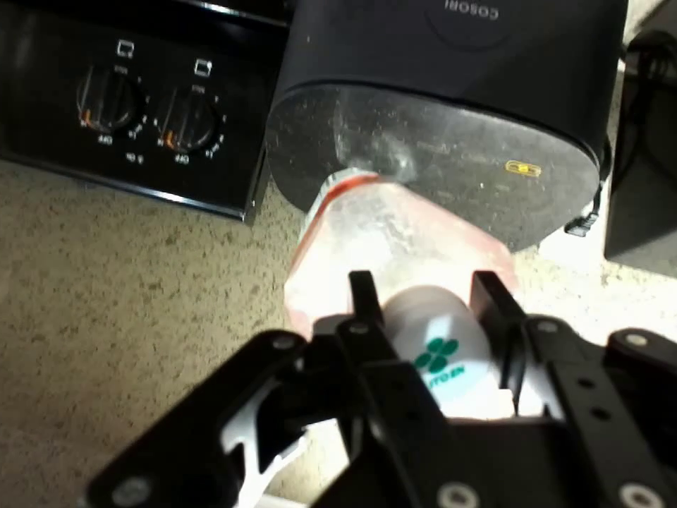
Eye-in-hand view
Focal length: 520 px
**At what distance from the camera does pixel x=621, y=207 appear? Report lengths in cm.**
Approximately 53.4 centimetres.

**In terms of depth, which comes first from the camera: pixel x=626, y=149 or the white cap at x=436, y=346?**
The white cap at x=436, y=346.

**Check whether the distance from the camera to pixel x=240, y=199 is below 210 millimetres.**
No.

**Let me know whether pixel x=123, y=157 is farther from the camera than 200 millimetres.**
Yes.

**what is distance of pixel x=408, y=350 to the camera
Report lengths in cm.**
Approximately 14.9 centimetres.

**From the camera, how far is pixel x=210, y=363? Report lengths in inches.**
Approximately 21.4 inches.

